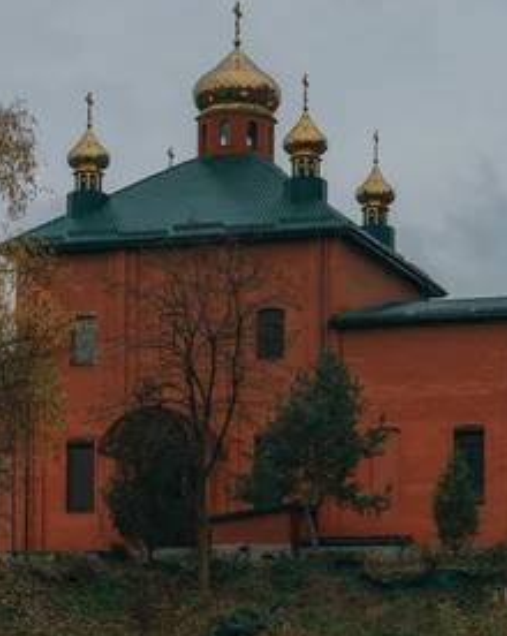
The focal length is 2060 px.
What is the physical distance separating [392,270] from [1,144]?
54.0ft

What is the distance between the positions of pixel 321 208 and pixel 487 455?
8.98m

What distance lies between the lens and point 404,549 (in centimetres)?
5251

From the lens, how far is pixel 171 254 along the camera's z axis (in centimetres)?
5700

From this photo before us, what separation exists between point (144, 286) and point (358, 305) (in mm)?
6277

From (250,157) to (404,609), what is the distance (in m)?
22.1

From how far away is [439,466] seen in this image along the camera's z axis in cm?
5660

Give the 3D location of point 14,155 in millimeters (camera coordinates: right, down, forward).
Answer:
(-5954, -4050, 51945)

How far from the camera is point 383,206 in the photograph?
2863 inches

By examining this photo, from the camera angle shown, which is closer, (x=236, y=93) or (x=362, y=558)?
(x=362, y=558)

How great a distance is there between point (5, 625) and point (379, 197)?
31904 mm

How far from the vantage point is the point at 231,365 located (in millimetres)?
57286

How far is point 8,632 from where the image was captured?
4377 centimetres

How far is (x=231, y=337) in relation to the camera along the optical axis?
53848mm

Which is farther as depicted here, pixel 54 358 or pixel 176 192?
pixel 176 192

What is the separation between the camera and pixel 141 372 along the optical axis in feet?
196

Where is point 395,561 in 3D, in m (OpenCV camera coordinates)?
(3.52, 6.04, 51.05)

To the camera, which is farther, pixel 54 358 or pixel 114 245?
pixel 114 245

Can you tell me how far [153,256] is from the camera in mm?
59143

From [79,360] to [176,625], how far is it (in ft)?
50.7

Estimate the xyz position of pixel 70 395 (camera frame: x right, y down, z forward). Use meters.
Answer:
(-5.35, 2.26, 60.37)
